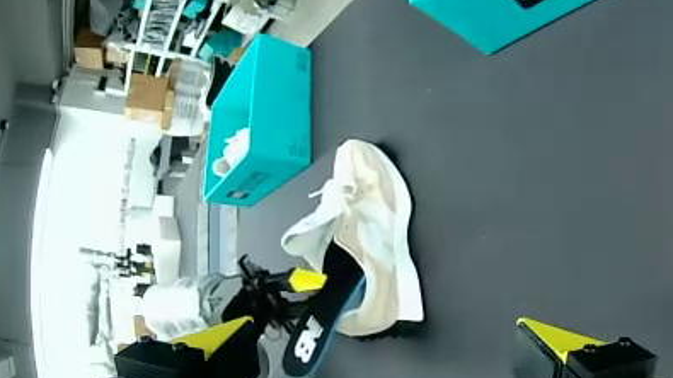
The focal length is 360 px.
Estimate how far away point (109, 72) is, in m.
3.801
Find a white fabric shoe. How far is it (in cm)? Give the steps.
Location: (365, 210)
Edges: (283, 246), (405, 232)
Span in the image = √((405 − 283)² + (246 − 232)²) = 123 px
Actual span ≈ 15.9 cm
Distance from the camera = focal length × actual span ÷ span in the image = 360 × 15.9 ÷ 123 = 46.5 cm
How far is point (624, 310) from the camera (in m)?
0.265
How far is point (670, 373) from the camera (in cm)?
21.5
